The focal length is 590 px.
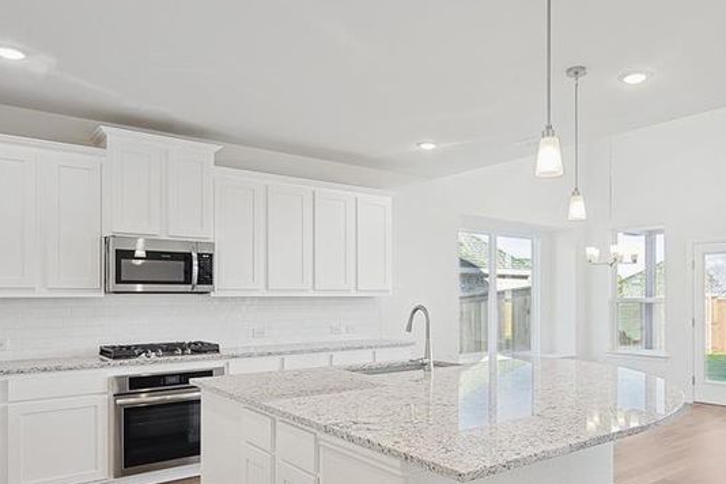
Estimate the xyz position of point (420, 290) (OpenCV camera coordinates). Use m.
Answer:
(0.65, 0.54, 6.43)

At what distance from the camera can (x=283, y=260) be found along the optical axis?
5229 mm

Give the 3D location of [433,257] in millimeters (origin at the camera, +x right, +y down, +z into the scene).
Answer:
(799, 184, 6568)

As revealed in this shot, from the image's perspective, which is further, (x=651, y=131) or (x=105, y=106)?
(x=651, y=131)

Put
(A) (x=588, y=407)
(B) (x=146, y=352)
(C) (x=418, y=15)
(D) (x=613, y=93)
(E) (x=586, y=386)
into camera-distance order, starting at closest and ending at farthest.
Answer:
(A) (x=588, y=407) < (E) (x=586, y=386) < (C) (x=418, y=15) < (D) (x=613, y=93) < (B) (x=146, y=352)

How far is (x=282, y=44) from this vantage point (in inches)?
131

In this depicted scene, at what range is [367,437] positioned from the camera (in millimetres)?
1740

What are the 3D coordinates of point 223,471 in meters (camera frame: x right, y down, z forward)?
(-0.66, 1.12, 2.90)

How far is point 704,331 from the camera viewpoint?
678cm

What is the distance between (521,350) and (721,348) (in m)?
2.55

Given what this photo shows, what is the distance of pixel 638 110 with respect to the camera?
13.4ft

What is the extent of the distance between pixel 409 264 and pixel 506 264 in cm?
208

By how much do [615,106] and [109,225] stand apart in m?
3.61

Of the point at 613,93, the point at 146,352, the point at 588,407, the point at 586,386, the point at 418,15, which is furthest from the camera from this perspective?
the point at 146,352

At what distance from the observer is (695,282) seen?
22.9ft

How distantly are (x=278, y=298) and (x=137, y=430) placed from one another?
1.73 metres

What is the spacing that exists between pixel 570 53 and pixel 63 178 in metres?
3.39

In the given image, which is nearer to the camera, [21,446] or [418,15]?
[418,15]

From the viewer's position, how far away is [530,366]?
10.6 ft

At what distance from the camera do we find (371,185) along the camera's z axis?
247 inches

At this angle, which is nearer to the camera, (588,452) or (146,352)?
(588,452)

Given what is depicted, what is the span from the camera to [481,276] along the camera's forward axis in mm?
7505

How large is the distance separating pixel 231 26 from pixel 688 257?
6306 mm
